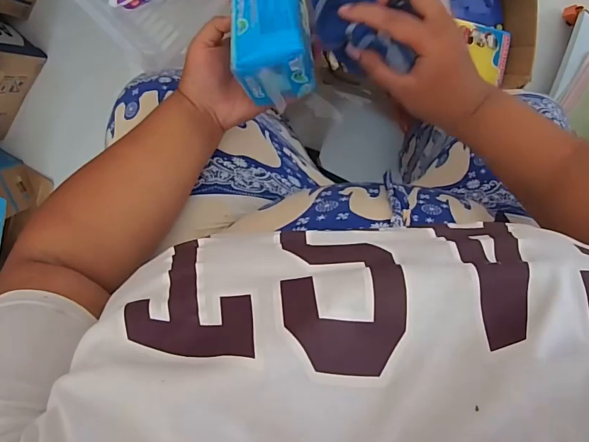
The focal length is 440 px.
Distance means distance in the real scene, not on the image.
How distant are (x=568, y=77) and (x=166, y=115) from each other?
0.947 metres

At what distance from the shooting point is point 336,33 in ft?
1.051

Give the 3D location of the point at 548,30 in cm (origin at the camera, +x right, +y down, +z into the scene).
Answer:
(93.4, -66.4, 127.6)

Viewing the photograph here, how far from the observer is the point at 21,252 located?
11.74 inches

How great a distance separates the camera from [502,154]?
33.2 centimetres

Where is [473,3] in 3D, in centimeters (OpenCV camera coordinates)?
(32.2, -37.7, 65.7)

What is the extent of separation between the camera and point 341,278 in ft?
0.602

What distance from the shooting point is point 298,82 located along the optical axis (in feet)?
1.202

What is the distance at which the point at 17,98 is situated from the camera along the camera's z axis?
0.916 meters

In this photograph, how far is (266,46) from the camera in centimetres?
33.2

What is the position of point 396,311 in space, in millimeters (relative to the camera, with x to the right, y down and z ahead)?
(42, 38, 175)

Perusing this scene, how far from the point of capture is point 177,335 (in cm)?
17.5

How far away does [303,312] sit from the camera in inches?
6.76
